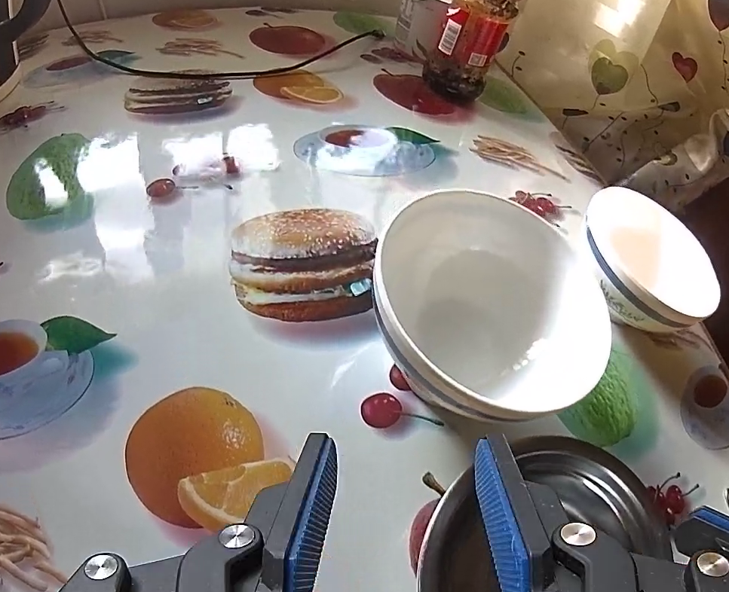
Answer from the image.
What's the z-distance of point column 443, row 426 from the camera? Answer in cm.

22.2 cm

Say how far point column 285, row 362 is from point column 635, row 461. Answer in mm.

211 mm

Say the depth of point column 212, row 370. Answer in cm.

21.3 cm

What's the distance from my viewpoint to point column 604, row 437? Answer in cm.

23.6 cm

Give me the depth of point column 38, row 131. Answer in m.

0.287 m

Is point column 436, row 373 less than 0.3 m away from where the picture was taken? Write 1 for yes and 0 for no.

1

